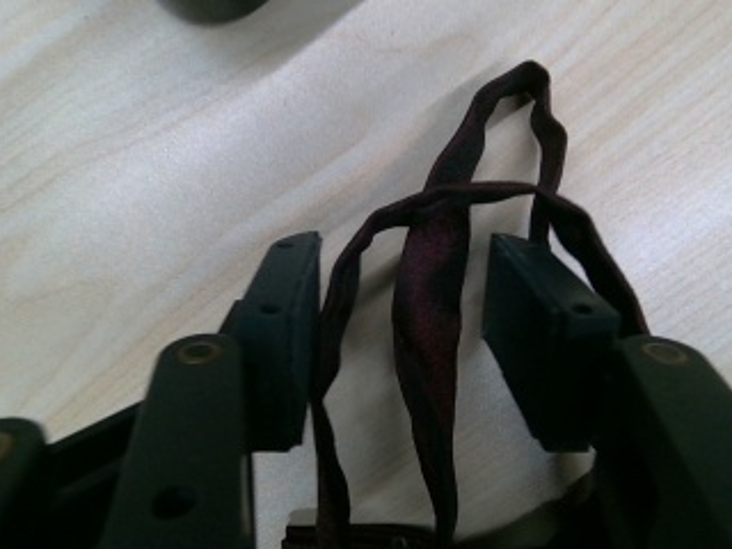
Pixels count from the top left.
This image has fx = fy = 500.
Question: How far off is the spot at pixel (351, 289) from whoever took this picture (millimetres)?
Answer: It's 118 millimetres away.

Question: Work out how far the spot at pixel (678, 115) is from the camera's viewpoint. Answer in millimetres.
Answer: Roughly 115 millimetres.

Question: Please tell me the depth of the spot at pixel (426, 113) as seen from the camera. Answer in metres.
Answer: It's 0.117 metres away.

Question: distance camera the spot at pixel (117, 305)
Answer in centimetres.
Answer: It's 12.2 centimetres away.

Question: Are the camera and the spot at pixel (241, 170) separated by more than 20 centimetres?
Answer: no

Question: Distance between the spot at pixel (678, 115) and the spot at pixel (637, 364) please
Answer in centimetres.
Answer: Looks like 7.7 centimetres.

